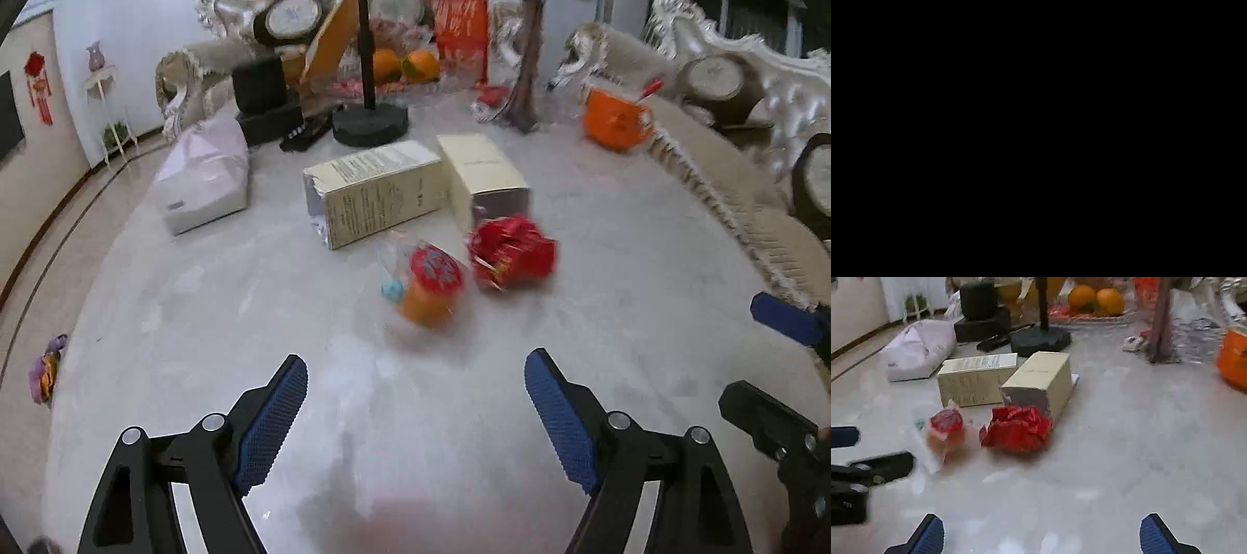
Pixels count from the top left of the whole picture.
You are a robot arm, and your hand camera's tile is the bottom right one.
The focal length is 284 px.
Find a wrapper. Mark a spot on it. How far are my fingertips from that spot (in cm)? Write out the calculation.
Where the fingertips would meet: pixel (1044, 519), depth ≈ 12.9 cm
Wrapper: pixel (1017, 429), depth ≈ 24.3 cm
Ahead = object depth − fingertip depth = 24.3 − 12.9 = 11.4 cm
Right of the fingertips ≈ -2.2 cm
Down from the fingertips ≈ -4.7 cm
Total distance = √(ahead² + right² + down²) = √(11.4² + (-2.2)² + (-4.7)²) = 12.5 cm
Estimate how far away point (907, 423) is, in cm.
32.0
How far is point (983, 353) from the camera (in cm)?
49.3
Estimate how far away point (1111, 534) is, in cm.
18.6
